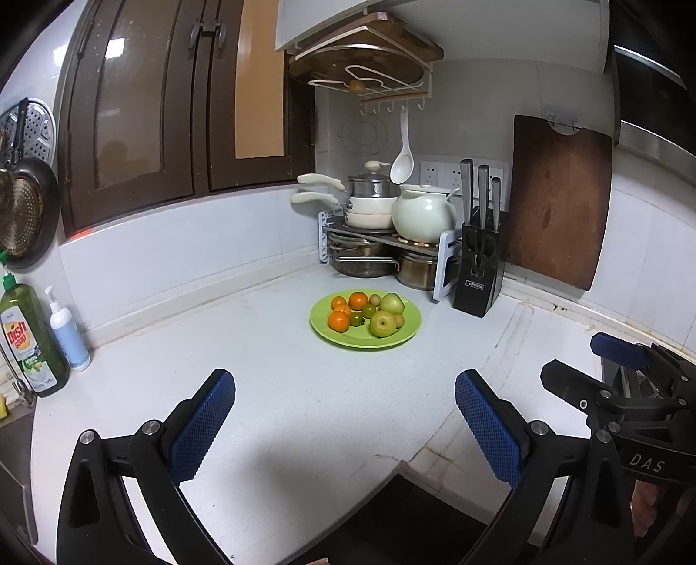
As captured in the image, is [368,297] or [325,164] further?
[325,164]

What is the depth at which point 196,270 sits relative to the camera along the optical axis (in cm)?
58.1

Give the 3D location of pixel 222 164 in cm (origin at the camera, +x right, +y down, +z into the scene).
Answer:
(-32.3, -34.4, 59.0)

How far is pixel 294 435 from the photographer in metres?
0.298

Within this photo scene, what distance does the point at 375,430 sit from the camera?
306 millimetres

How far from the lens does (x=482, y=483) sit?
21.8 centimetres

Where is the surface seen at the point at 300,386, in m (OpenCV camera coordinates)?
(-0.065, 0.136, 0.377)

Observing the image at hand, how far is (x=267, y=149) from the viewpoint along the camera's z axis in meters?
0.678

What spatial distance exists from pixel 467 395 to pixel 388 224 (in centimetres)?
63.4

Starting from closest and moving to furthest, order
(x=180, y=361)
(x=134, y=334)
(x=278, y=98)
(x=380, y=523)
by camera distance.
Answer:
(x=380, y=523) < (x=180, y=361) < (x=134, y=334) < (x=278, y=98)

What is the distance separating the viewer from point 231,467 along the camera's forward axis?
24.6cm

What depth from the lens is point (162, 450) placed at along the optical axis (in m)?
0.056

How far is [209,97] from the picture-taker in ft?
1.586

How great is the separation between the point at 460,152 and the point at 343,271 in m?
0.480

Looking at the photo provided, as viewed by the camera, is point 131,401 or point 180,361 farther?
point 180,361

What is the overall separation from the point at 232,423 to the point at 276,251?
52.3 cm

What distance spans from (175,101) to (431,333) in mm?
809
